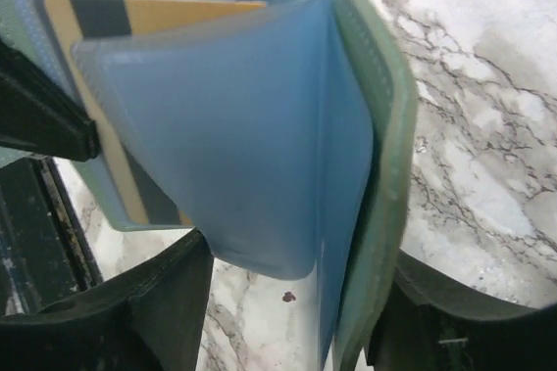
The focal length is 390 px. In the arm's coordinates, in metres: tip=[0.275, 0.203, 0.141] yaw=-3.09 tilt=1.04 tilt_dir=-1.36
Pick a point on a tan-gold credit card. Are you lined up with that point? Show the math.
Tan-gold credit card: pixel (146, 14)
Spot straight below the gripper: (342, 234)
Gap right in the picture ≈ -0.011 m
Gap up in the picture ≈ 0.052 m
Picture right, in the arm's axes = (cos(yaw), sin(yaw)) = (cos(-3.09), sin(-3.09)) = (-0.999, -0.052)
Picture up, in the arm's axes = (-sin(yaw), cos(yaw)) = (0.052, -0.999)
Move = gap right × picture right + gap up × picture up = -0.011 × (-0.999, -0.052) + 0.052 × (0.052, -0.999) = (0.014, -0.051) m
Target = tip + move = (0.275, 0.203) + (0.014, -0.051) = (0.289, 0.152) m
Length of the move = √(0.014² + (-0.051)²) = 0.053 m
Lined up (within 0.02 m)? 0.053 ≥ 0.02, so no
